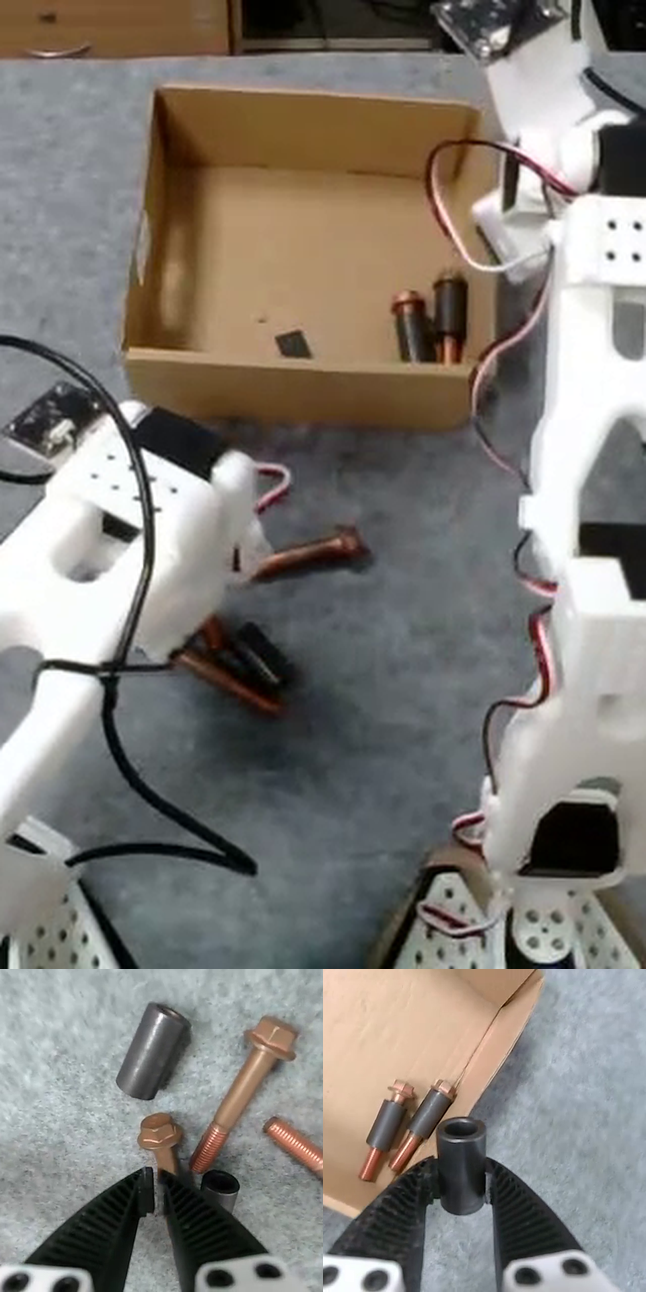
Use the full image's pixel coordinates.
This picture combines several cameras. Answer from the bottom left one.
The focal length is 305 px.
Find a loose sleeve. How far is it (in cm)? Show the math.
Pixel: (153, 1050)
Opposite edges: (136, 1097), (173, 1010)
Apparent size = √((173 − 136)² + (1097 − 1010)²) = 95 px
True size ≈ 3.6 cm
Distance from the camera = focal length × true size ÷ apparent size = 305 × 3.6 ÷ 95 = 11.6 cm
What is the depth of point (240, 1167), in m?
0.150
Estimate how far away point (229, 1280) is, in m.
0.074
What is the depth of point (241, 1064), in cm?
12.5
